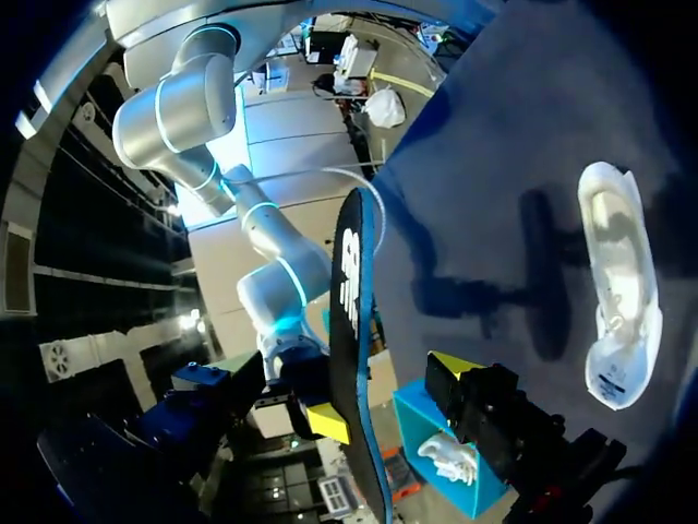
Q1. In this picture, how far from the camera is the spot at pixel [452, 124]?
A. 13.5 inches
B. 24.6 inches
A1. A

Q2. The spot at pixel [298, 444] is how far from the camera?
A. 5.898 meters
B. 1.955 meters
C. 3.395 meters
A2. A

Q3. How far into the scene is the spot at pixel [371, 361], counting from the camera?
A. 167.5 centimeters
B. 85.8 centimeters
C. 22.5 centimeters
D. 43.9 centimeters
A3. A

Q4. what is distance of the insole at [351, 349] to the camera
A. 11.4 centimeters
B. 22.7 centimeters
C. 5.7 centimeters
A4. A

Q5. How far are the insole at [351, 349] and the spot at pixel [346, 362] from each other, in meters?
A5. 0.014 meters

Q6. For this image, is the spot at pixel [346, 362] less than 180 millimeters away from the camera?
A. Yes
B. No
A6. A

